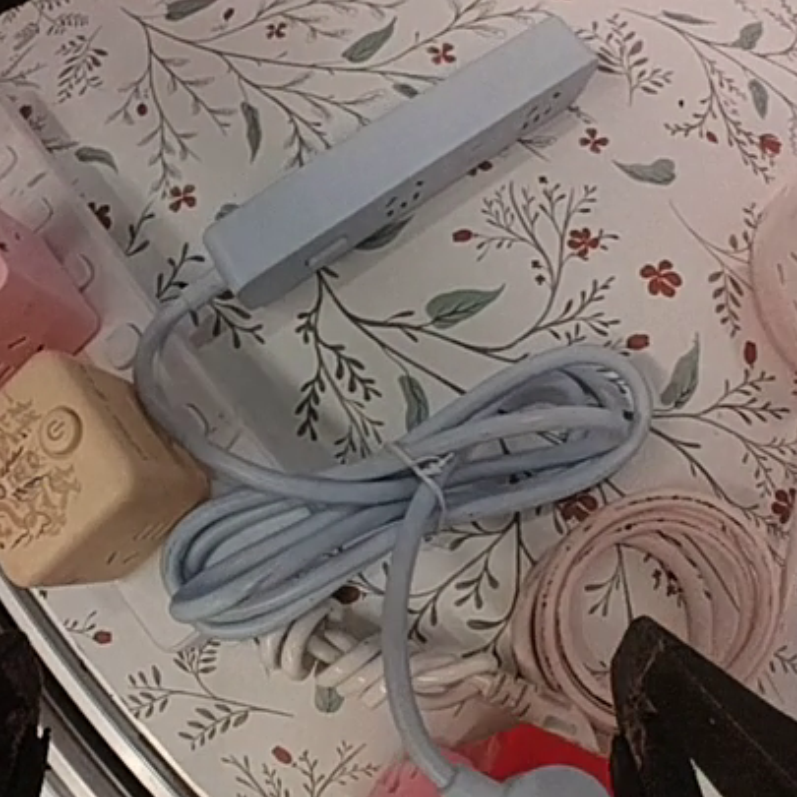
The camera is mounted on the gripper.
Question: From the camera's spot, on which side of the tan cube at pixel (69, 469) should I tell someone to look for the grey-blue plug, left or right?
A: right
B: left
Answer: A

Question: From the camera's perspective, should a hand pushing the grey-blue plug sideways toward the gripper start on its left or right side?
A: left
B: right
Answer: B

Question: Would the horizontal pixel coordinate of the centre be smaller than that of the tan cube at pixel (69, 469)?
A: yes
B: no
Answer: B

